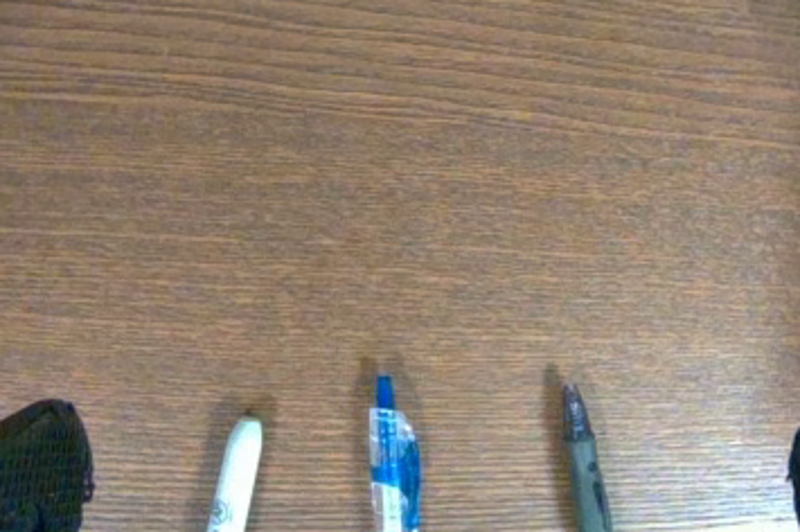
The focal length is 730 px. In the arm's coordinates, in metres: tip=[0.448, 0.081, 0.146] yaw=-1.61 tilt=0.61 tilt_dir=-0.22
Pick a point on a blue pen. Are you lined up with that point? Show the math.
Blue pen: at (393, 438)
Where the gripper would land if lowered vertically: (391, 344)
Offset right in the picture ≈ 0.001 m
Offset up in the picture ≈ -0.030 m
Picture right, in the arm's axes = (cos(yaw), sin(yaw)) = (cos(-1.61), sin(-1.61)) = (-0.039, -0.999)
Picture up, in the arm's axes = (-sin(yaw), cos(yaw)) = (0.999, -0.039)
Move = offset right × picture right + offset up × picture up = 0.001 × (-0.039, -0.999) + (-0.030) × (0.999, -0.039) = (-0.030, 0.000) m
Goal = tip + move = (0.448, 0.081) + (-0.030, 0.000) = (0.418, 0.081) m
Length of the move = √((-0.030)² + 0.000²) = 0.030 m
Lined up (within 0.02 m)? 0.030 ≥ 0.02, so no
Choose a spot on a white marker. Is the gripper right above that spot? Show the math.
White marker: at (242, 447)
Where the gripper would land if lowered vertically: (391, 344)
Offset right in the picture ≈ -0.046 m
Offset up in the picture ≈ -0.032 m
Picture right, in the arm's axes = (cos(yaw), sin(yaw)) = (cos(-1.61), sin(-1.61)) = (-0.039, -0.999)
Picture up, in the arm's axes = (-sin(yaw), cos(yaw)) = (0.999, -0.039)
Move = offset right × picture right + offset up × picture up = -0.046 × (-0.039, -0.999) + (-0.032) × (0.999, -0.039) = (-0.030, 0.047) m
Goal = tip + move = (0.448, 0.081) + (-0.030, 0.047) = (0.418, 0.128) m
Length of the move = √((-0.030)² + 0.047²) = 0.056 m
Lined up (within 0.02 m)? 0.056 ≥ 0.02, so no
